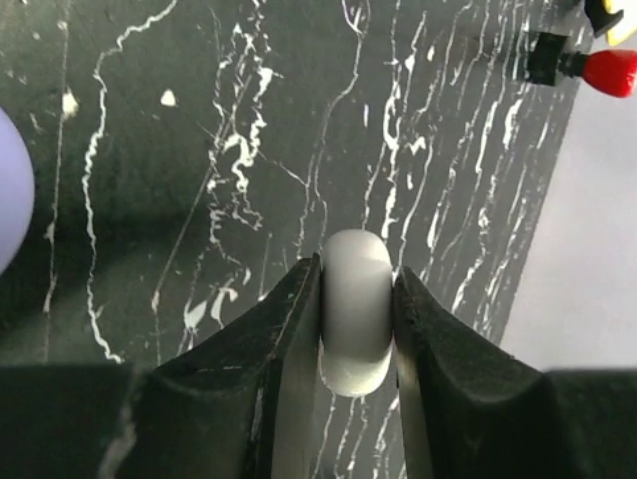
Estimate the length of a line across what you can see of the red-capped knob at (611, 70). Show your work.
Real size ~ 3.1 cm
Edge pixels: (604, 91), (618, 50)
Size in pixels = sqrt((618 - 604)**2 + (91 - 50)**2) = 43 px
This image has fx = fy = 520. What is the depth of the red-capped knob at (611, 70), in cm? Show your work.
Distance from the camera = focal length * real size / size in pixels = 520 * 3.1 / 43 = 37.5 cm
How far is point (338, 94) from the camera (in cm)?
20.3
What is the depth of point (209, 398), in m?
0.045
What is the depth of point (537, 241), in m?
0.675
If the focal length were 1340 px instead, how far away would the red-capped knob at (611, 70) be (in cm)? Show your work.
Distance from the camera = focal length * real size / size in pixels = 1340 * 3.1 / 43 = 96.6 cm
